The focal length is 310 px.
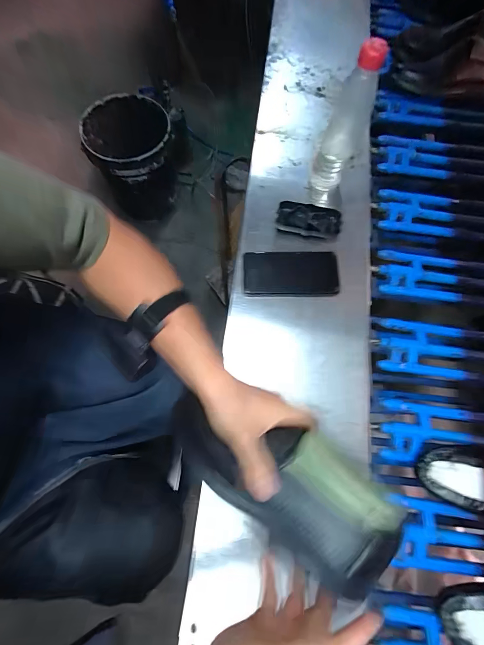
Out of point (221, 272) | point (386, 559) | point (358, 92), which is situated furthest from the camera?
point (221, 272)

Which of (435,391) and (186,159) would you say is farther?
(186,159)

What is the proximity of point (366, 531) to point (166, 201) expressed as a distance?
4.489ft

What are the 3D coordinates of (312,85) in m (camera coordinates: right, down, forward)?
(0.155, -0.522, 0.672)

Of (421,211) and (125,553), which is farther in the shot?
(421,211)

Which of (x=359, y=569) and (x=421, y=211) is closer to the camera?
(x=359, y=569)

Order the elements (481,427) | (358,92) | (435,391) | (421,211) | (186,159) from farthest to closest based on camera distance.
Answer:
(186,159)
(435,391)
(421,211)
(481,427)
(358,92)

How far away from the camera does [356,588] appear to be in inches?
10.73

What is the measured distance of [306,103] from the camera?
655 mm

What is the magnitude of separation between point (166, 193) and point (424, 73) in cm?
96.0

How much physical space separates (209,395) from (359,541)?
7.41 inches

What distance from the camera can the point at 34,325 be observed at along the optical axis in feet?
1.492

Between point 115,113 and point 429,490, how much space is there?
4.762ft

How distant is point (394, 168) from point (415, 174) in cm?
4.9

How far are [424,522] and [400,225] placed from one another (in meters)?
0.520

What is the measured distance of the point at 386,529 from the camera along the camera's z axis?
0.869 ft

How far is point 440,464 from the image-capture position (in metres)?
0.444

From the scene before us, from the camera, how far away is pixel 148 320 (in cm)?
32.7

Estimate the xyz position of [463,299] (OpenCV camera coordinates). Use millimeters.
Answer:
(410, -42, 565)

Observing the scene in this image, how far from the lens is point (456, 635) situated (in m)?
0.396

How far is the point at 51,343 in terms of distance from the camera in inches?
17.58

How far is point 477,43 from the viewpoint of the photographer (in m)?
0.693

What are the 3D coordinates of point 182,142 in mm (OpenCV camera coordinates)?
(-271, -815, 1381)
